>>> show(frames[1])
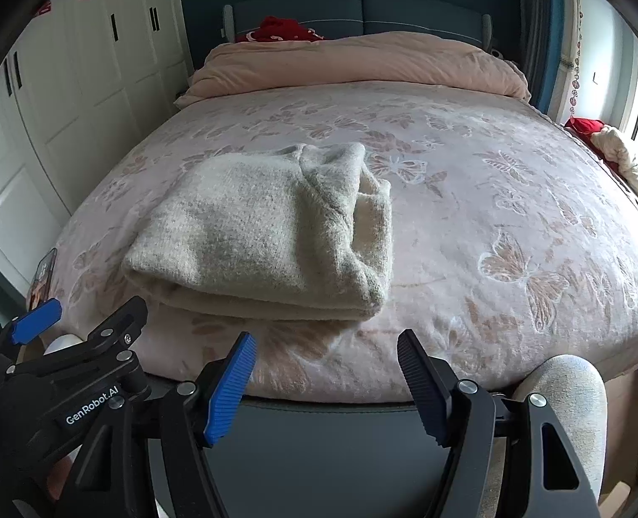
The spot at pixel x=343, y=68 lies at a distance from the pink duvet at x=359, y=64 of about 7.3 centimetres.
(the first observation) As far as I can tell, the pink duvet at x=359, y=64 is 85.1 centimetres from the camera.
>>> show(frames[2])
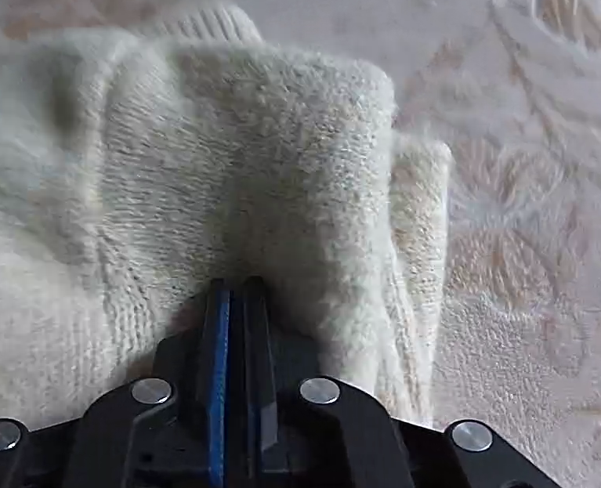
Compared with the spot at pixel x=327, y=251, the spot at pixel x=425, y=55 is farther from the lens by 7.8 centimetres.
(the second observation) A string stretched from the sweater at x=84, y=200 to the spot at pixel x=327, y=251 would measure 6.2 centimetres.
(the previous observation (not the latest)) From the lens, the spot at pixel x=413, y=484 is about 14.7 centimetres away.
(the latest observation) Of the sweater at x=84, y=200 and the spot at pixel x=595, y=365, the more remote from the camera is the spot at pixel x=595, y=365.
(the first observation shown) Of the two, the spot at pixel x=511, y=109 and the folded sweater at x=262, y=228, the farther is the spot at pixel x=511, y=109.
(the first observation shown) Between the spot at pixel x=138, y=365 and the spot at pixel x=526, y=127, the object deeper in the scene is the spot at pixel x=526, y=127.
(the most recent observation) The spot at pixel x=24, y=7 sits 24.0 centimetres from the camera.
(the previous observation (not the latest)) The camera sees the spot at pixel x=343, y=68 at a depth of 85.3 centimetres.
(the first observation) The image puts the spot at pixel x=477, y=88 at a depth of 92.9 centimetres.
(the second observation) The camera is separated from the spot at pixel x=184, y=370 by 8.7 centimetres.
